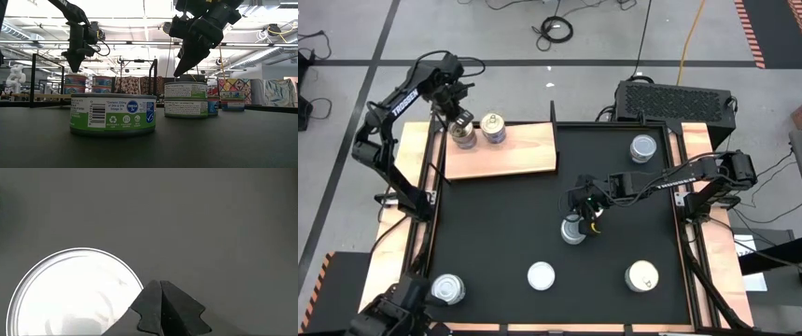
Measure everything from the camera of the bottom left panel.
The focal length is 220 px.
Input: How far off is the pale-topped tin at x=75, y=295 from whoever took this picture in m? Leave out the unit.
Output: 0.133
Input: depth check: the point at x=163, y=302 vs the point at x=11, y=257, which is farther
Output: point at x=11, y=257
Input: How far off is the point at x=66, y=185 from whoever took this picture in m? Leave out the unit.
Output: 0.224
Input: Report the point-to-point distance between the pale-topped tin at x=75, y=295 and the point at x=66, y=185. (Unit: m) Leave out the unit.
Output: 0.138
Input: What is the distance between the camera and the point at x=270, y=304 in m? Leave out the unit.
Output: 0.199
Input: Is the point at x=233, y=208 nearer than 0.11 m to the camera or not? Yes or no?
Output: no
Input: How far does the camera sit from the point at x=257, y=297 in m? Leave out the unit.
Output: 0.200
